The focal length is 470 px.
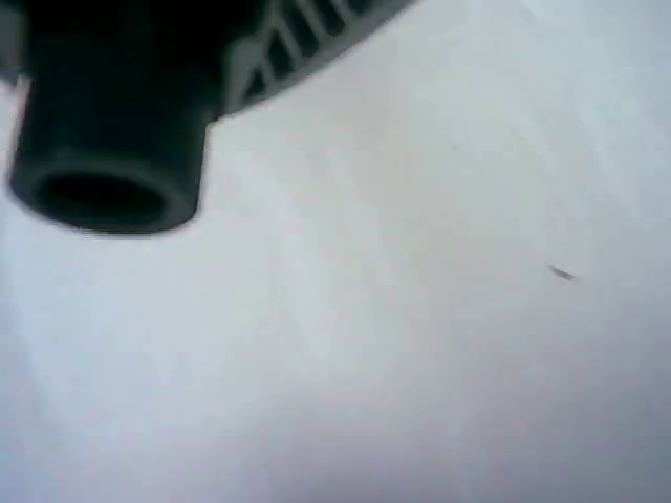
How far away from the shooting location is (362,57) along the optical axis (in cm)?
18.7

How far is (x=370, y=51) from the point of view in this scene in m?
0.186

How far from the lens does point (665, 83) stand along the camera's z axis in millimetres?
181

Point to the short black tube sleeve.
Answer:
(105, 158)
